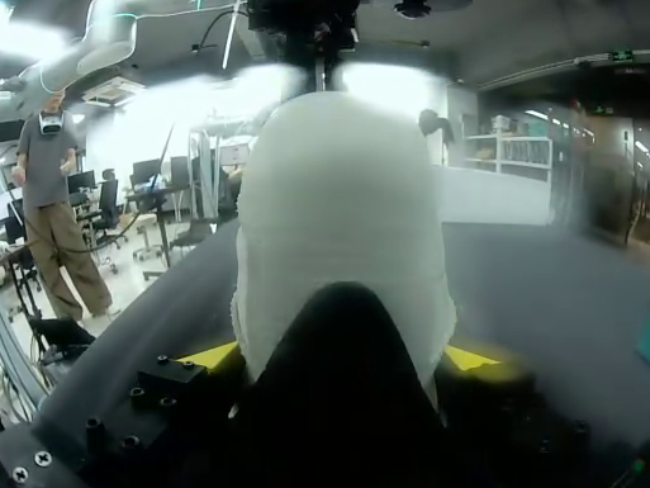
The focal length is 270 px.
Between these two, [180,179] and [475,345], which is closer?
[475,345]

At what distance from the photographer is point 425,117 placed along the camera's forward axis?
166.99 inches

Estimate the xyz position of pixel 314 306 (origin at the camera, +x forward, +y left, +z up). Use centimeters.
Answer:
(7.2, 0.3, -1.7)

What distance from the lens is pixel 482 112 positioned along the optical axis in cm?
411.8

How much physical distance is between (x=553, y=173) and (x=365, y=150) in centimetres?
363.1

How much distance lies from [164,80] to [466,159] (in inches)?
233.36

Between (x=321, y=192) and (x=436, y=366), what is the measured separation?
7.6cm

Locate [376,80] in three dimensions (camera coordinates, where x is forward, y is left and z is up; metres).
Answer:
(4.044, -0.872, 2.908)

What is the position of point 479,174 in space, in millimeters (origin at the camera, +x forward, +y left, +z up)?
(418, -280, 130)

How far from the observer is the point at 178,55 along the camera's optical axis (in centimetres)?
335.3

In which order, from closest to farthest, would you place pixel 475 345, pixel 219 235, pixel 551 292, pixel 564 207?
pixel 475 345, pixel 551 292, pixel 219 235, pixel 564 207

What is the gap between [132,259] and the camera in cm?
245.9

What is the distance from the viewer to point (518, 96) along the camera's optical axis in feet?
10.966

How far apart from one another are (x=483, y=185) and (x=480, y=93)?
534.4 centimetres

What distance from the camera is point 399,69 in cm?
398.2

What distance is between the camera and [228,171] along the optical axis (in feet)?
13.491

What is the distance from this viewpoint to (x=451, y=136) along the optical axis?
433.7cm

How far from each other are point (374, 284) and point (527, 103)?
533.4 centimetres

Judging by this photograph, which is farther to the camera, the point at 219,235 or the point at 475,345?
the point at 219,235

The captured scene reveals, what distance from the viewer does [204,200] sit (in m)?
2.051

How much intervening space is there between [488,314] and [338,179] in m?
0.164

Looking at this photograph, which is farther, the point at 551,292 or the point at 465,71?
the point at 465,71

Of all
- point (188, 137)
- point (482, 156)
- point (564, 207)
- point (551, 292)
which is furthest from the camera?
point (482, 156)
